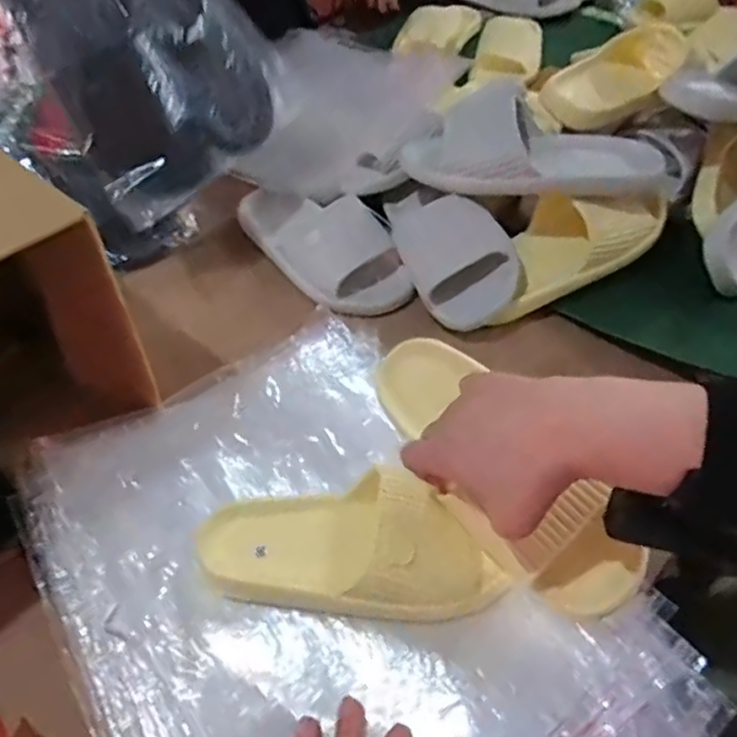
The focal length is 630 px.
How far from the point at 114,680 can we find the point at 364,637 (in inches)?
6.49

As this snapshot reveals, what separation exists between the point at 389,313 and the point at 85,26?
39.2cm

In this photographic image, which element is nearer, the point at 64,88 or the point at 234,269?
the point at 64,88

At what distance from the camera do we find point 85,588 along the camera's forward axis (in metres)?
0.45

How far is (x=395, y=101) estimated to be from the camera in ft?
3.23

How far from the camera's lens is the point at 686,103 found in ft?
2.26

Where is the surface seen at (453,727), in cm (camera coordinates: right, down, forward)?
(5.4, 23.0, 40.5)

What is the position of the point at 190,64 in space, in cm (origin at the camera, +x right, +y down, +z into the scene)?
(-17.7, -30.1, 62.7)

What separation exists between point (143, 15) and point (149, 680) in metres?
0.57

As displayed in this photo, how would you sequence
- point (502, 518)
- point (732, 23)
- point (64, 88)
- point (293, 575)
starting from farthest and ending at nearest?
point (732, 23)
point (64, 88)
point (293, 575)
point (502, 518)

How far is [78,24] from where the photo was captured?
58.0 centimetres

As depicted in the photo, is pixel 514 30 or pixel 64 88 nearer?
pixel 64 88

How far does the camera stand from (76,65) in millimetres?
578

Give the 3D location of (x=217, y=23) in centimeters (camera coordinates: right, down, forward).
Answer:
(-15.7, -35.8, 65.6)

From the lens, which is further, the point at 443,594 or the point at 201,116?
the point at 201,116

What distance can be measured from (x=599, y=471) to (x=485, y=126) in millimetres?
456

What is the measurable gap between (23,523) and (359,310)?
14.45 inches

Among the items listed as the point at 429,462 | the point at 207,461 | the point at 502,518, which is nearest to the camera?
the point at 502,518

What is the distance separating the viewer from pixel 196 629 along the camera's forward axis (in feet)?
1.45

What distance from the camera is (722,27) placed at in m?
1.13

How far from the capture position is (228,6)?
0.68 m

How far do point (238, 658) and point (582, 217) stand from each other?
1.729 feet

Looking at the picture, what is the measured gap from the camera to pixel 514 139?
2.109ft
